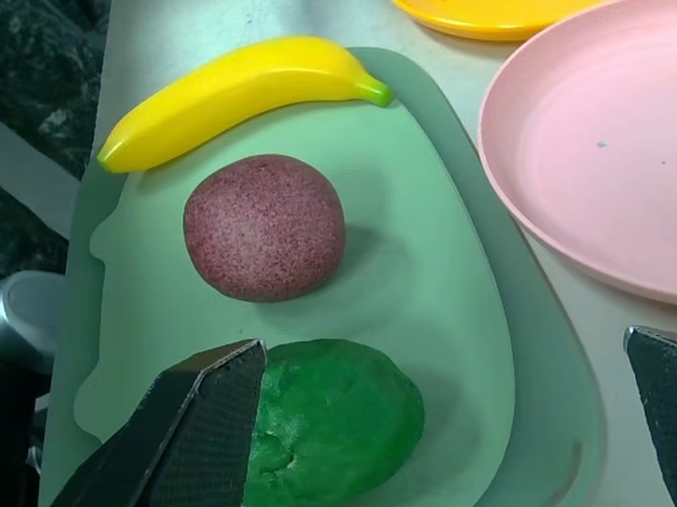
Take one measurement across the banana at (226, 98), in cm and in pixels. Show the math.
Actual span ≈ 13.8 cm
Edge pixels: (113, 129), (359, 64)
Span in pixels = sqrt((359 - 113)^2 + (129 - 64)^2) = 254 px
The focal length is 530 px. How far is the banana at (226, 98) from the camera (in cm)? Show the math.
Distance from the camera = focal length * actual span / span in pixels = 530 * 13.8 / 254 = 28.8 cm
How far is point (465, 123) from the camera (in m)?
0.279
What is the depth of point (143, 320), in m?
0.245
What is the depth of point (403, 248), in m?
0.236
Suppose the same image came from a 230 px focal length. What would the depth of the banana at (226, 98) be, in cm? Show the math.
Distance from the camera = focal length * actual span / span in pixels = 230 * 13.8 / 254 = 12.5 cm
